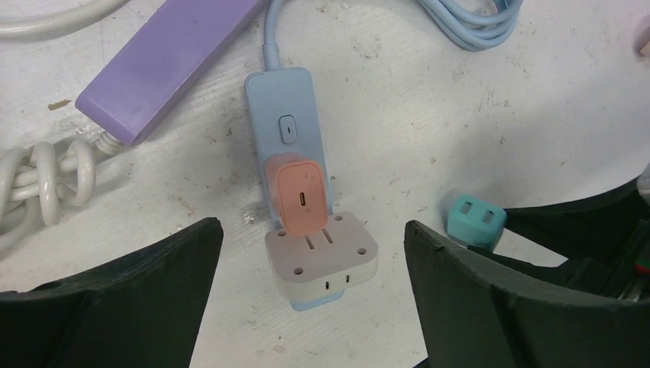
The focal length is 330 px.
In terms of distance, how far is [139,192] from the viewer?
0.224 metres

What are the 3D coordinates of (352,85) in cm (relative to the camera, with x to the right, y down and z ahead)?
(2.3, -7.9, 25.5)

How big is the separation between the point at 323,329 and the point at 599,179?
349 millimetres

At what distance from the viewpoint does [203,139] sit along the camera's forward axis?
0.753ft

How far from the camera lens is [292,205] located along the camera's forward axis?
0.607 ft

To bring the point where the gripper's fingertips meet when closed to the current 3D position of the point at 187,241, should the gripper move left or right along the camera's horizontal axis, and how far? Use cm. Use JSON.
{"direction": "left", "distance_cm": 4.2}

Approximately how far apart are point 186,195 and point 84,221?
66 mm

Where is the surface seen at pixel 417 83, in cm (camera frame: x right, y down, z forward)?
(7.8, -8.6, 27.3)

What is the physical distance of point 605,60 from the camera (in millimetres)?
334

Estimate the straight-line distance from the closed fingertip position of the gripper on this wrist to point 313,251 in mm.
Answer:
57

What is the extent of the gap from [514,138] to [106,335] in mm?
348

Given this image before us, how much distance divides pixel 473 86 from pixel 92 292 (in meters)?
0.307

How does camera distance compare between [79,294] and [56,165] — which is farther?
[56,165]

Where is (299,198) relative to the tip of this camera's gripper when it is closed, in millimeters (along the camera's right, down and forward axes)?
(-8, -11, 36)

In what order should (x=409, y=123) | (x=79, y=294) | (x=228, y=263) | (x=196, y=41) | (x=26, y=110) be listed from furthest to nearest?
(x=409, y=123) > (x=228, y=263) > (x=26, y=110) > (x=196, y=41) > (x=79, y=294)

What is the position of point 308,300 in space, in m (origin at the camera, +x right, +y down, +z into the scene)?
(-0.008, 0.063, 0.188)

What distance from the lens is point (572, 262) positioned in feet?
0.613

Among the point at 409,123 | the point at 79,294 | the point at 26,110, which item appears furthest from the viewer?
the point at 409,123

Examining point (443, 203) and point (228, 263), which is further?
point (443, 203)

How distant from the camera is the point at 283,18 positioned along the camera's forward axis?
22.9cm

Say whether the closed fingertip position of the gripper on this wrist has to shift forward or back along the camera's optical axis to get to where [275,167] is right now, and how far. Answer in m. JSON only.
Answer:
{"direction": "forward", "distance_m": 0.044}

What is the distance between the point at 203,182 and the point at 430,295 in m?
0.178

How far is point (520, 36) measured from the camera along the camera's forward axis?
295 mm

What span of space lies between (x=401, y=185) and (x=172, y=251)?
22.0cm

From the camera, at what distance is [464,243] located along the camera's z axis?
29.9 centimetres

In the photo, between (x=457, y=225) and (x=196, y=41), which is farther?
(x=457, y=225)

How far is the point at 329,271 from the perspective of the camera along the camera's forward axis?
187 mm
